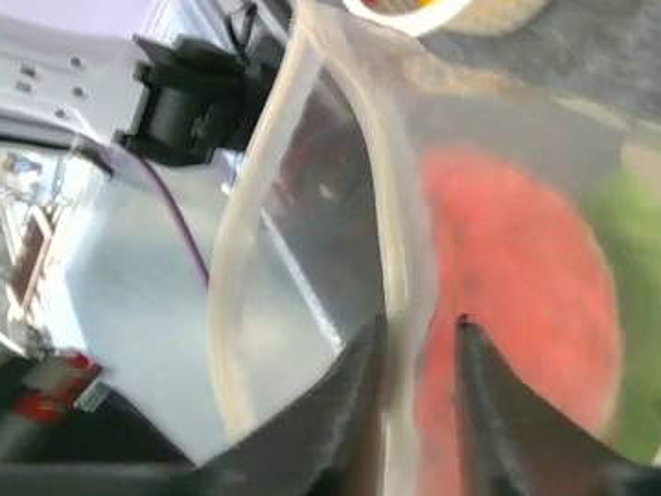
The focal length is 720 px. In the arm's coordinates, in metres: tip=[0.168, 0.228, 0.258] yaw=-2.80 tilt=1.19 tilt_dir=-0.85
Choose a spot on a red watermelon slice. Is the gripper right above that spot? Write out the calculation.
Red watermelon slice: at (518, 292)
Going straight down, the gripper lands at: (425, 338)
Gap right in the image ≈ -0.002 m
Gap up in the image ≈ 0.012 m
Image right, in the arm's axes = (cos(yaw), sin(yaw)) = (cos(-2.80), sin(-2.80)) = (-0.942, -0.335)
Image up, in the arm's axes = (-sin(yaw), cos(yaw)) = (0.335, -0.942)
Move = gap right × image right + gap up × image up = -0.002 × (-0.942, -0.335) + 0.012 × (0.335, -0.942) = (0.006, -0.011) m
Goal = tip + move = (0.168, 0.228) + (0.006, -0.011) = (0.174, 0.217) m
Distance to move = √(0.006² + (-0.011)²) = 0.013 m
Lined up (within 0.02 m)? 0.013 < 0.02, so yes
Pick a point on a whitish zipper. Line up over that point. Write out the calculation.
Whitish zipper: at (398, 209)
Going straight down, the gripper lands at: (425, 338)
Gap right in the image ≈ -0.005 m
Gap up in the image ≈ 0.028 m
Image right, in the arm's axes = (cos(yaw), sin(yaw)) = (cos(-2.80), sin(-2.80)) = (-0.942, -0.335)
Image up, in the arm's axes = (-sin(yaw), cos(yaw)) = (0.335, -0.942)
Move = gap right × image right + gap up × image up = -0.005 × (-0.942, -0.335) + 0.028 × (0.335, -0.942) = (0.014, -0.025) m
Goal = tip + move = (0.168, 0.228) + (0.014, -0.025) = (0.182, 0.203) m
Distance to move = √(0.014² + (-0.025)²) = 0.029 m
Already lined up (within 0.02 m)? 0.029 ≥ 0.02, so no
